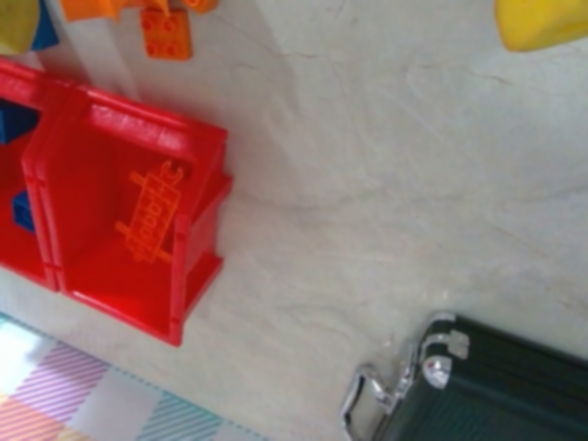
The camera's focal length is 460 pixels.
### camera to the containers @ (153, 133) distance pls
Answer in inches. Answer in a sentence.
The containers @ (153, 133) is at a depth of 12.2in.

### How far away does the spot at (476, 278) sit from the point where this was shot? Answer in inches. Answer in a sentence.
Along the camera's viewing axis, the spot at (476, 278) is 13.4in out.

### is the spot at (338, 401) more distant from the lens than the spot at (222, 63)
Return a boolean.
true

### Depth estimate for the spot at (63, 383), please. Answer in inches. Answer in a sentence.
From the lens, the spot at (63, 383) is about 24.0in away.

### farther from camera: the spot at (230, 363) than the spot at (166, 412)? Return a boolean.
false

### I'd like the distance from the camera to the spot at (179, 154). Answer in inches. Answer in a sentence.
In camera coordinates, the spot at (179, 154) has a depth of 12.0in.

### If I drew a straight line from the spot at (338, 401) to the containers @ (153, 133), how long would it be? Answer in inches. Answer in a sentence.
Measured point to point, the spot at (338, 401) and the containers @ (153, 133) are 13.1in apart.

